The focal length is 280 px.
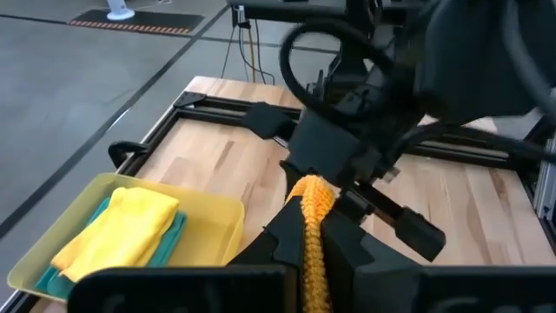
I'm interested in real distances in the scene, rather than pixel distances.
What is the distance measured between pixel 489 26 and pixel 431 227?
0.403 feet

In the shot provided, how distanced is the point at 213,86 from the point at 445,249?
0.633 meters

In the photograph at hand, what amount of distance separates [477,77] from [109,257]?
43.7 cm

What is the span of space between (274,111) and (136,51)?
117.19 inches

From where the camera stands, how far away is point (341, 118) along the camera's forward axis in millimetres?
175

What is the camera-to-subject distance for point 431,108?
0.492 feet

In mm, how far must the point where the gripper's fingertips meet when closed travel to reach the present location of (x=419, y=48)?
109

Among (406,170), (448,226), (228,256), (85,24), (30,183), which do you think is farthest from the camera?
(85,24)

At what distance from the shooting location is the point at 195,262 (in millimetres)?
423

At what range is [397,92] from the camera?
0.602 ft

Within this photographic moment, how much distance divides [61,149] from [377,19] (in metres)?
2.195

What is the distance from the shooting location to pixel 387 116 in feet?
0.612

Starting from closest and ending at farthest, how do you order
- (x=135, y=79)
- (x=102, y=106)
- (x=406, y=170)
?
(x=406, y=170)
(x=102, y=106)
(x=135, y=79)

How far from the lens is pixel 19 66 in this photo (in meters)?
2.490

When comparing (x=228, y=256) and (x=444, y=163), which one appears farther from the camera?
(x=444, y=163)

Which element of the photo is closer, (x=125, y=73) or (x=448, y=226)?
(x=448, y=226)

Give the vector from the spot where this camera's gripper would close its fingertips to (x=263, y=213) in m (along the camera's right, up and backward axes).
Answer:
(-0.039, -0.074, -0.374)

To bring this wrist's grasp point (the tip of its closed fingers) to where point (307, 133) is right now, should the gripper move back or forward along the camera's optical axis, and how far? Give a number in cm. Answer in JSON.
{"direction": "forward", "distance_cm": 7.3}

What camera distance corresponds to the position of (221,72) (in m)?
2.435

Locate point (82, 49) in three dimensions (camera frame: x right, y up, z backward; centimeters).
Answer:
(-193.3, 106.6, -271.1)

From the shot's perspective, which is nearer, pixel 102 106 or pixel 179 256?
pixel 179 256

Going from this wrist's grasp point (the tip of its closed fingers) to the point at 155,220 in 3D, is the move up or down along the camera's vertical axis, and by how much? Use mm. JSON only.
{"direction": "down", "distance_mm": 70}

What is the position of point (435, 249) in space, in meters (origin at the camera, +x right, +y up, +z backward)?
(0.103, -0.059, -0.185)

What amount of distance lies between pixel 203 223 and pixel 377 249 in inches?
17.31

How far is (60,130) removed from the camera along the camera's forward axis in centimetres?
192.6

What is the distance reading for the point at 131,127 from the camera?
1.946 metres

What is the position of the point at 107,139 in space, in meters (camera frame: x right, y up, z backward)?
(-1.156, 0.133, -1.864)
